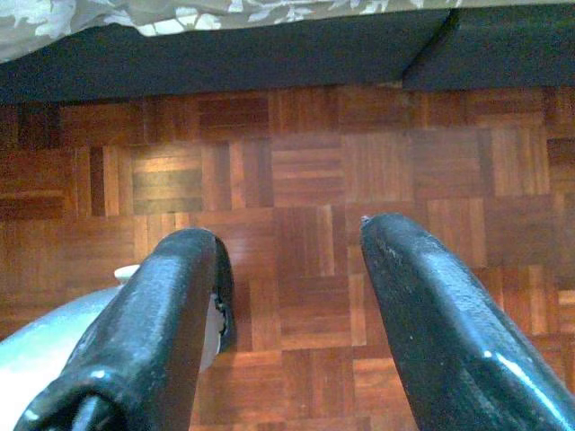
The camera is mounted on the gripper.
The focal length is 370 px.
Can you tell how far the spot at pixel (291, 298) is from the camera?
around 0.677 metres
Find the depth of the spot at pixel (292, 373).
around 0.675 metres
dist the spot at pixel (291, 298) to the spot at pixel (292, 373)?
around 0.142 metres
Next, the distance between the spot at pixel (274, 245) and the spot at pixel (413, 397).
around 0.609 metres
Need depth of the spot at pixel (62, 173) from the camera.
around 0.674 metres
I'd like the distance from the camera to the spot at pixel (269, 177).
around 0.685 metres
